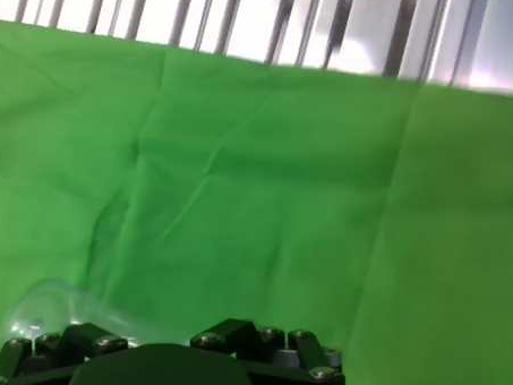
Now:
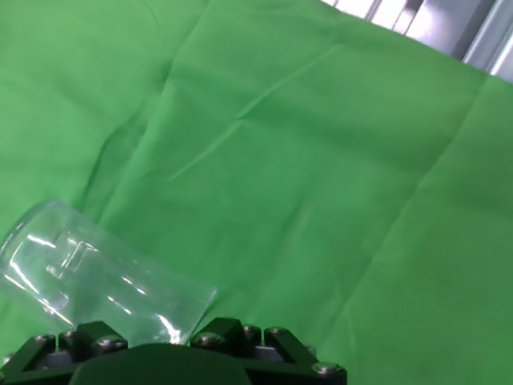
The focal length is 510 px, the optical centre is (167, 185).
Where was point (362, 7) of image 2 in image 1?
[293, 54]
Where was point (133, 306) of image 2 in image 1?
hidden
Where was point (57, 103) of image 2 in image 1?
[55, 197]
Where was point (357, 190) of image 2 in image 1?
[327, 218]
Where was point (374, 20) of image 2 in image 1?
[304, 63]
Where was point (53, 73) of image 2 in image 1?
[49, 172]
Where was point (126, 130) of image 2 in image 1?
[113, 208]
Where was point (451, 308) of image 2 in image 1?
[457, 322]
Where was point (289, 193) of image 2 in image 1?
[264, 234]
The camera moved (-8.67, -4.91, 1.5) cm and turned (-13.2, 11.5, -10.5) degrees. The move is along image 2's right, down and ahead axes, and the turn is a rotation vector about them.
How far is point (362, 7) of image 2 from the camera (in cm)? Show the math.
Same point in image 1: (293, 54)
Lens distortion: small
Without the rotation = (293, 54) rotated by (13.2, -11.5, 10.5) degrees = (228, -56)
Disparity in x = 228 - 362 = -134 px
Pixels from centre = 228 - 167 = 61 px
Depth = (focal length * move right - pixels from centre * move ahead) / disparity = (510 * (-8.67) - 61 * 1.5) / (-134) = (-4421.7 - 91.5) / (-134) = -4513.2 / (-134) = 33.7 cm
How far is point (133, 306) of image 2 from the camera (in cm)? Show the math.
Same point in image 1: hidden, so can't triangulate
Depth ≈ 36.9 cm
